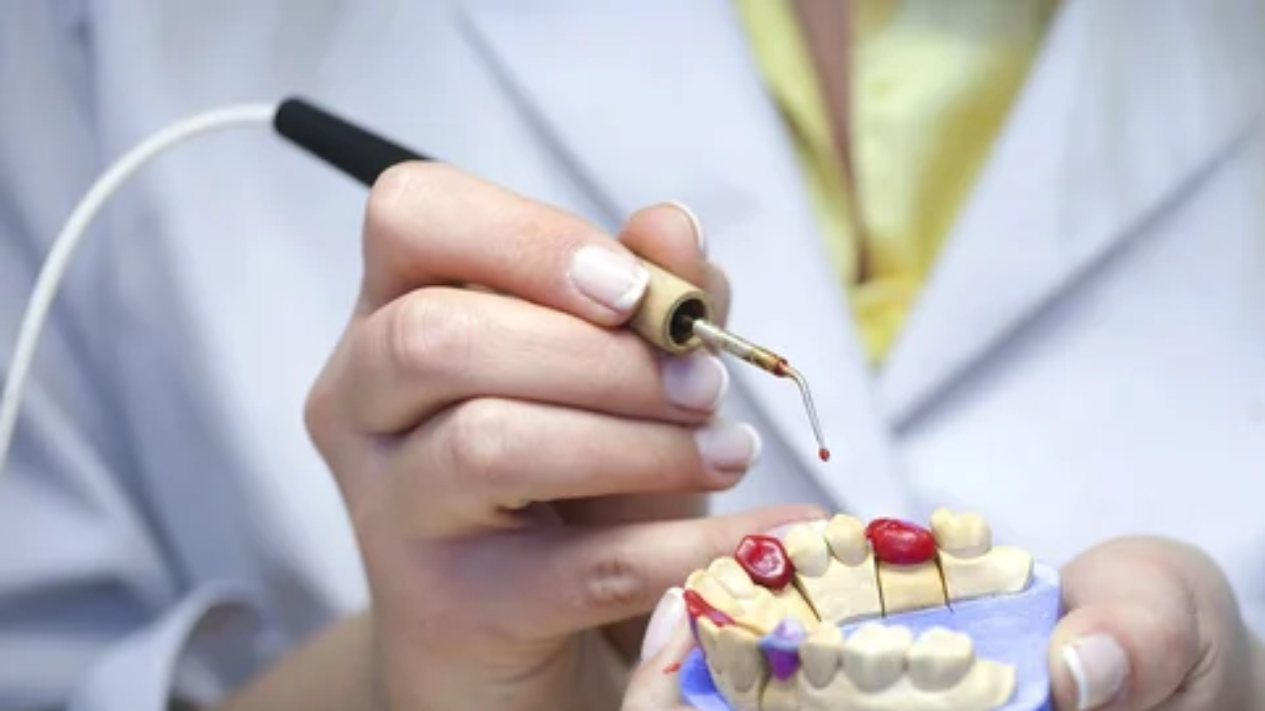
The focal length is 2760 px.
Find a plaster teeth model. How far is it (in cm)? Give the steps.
Position in the image: (849, 625)
Edge pixels: (696, 633), (1030, 581)
Span in the image = √((1030 - 696)² + (633 - 581)²) = 338 px
Physical span ≈ 6.3 cm
Depth = focal length × physical span / span in the image = 2760 × 6.3 / 338 = 51.4 cm
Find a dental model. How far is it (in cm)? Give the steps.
Position in the image: (883, 662)
Edge pixels: (691, 623), (1048, 696)
Span in the image = √((1048 - 691)² + (696 - 623)²) = 364 px
Physical span ≈ 6.5 cm
Depth = focal length × physical span / span in the image = 2760 × 6.5 / 364 = 49.3 cm
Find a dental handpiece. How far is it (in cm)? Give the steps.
Position in the image: (652, 316)
Edge pixels: (279, 106), (830, 452)
Span in the image = √((830 - 279)² + (452 - 106)²) = 651 px
Physical span ≈ 13.5 cm
Depth = focal length × physical span / span in the image = 2760 × 13.5 / 651 = 57.2 cm
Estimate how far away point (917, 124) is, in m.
0.746
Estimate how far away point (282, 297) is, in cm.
77.3
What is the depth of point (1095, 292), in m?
0.745
